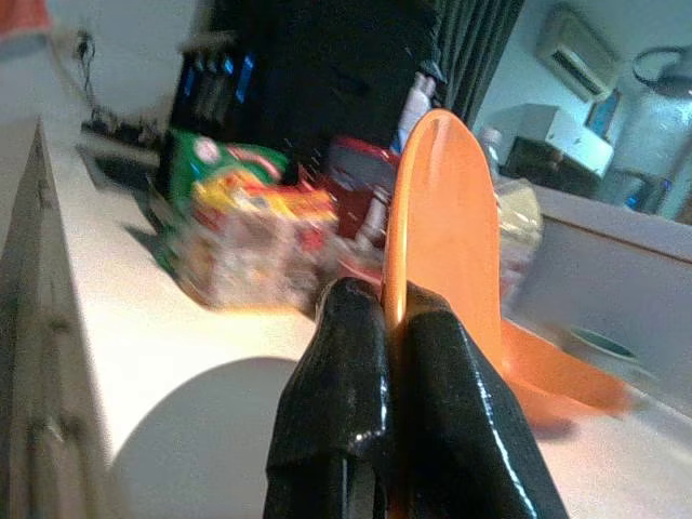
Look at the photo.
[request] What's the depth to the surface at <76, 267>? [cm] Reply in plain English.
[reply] Seen from the camera, the surface at <76, 267> lies at a depth of 41.5 centimeters.
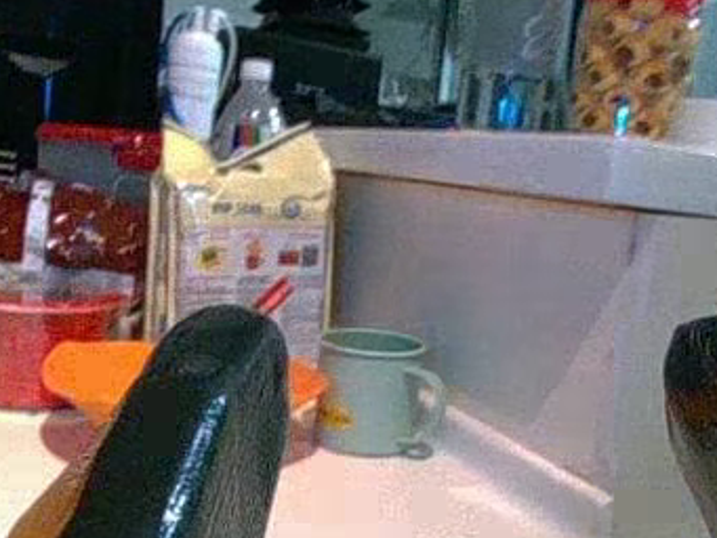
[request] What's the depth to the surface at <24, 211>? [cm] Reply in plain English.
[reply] Seen from the camera, the surface at <24, 211> lies at a depth of 70.3 centimeters.
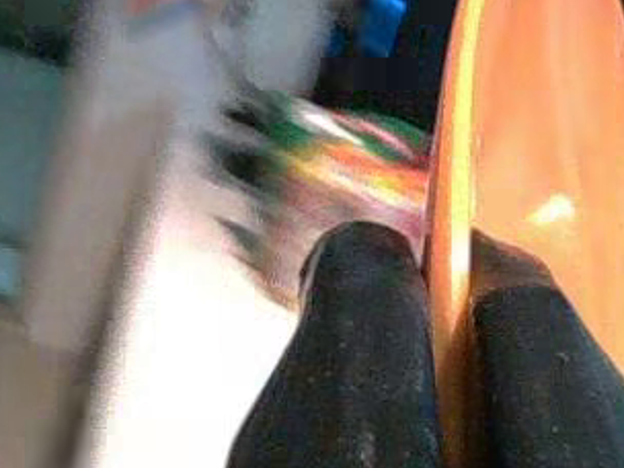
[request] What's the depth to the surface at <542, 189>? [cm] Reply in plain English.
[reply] Seen from the camera, the surface at <542, 189> lies at a depth of 19.7 centimeters.
